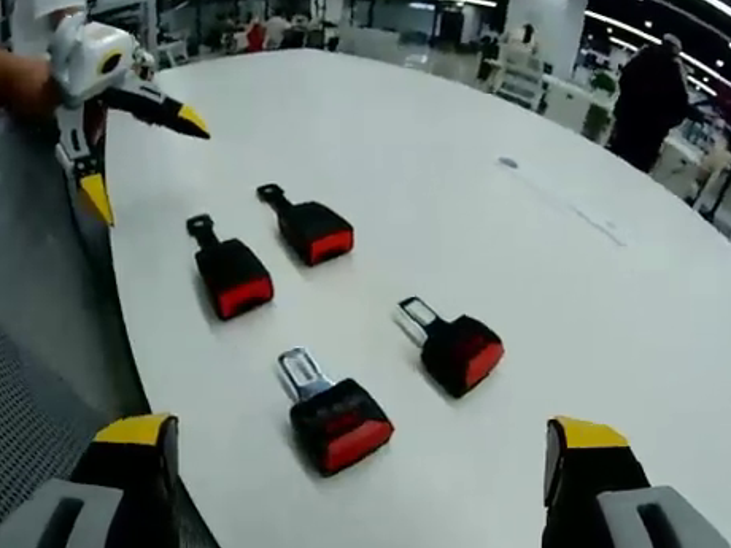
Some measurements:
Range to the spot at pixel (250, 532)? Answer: The depth is 0.150 m.
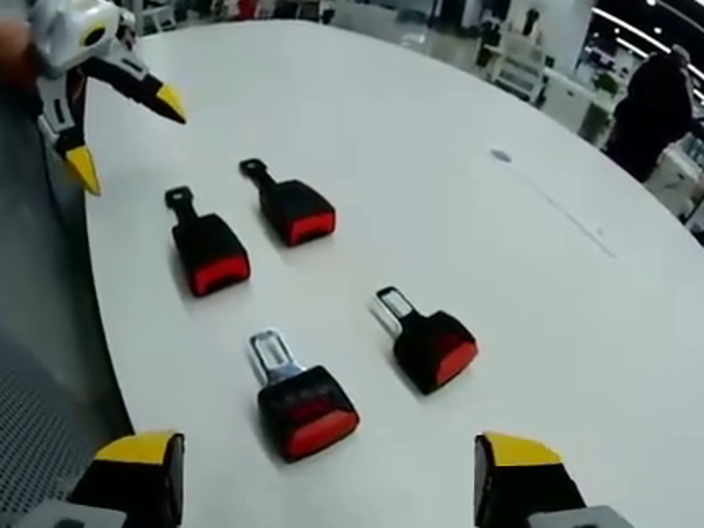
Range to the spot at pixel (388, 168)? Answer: The depth is 0.447 m.
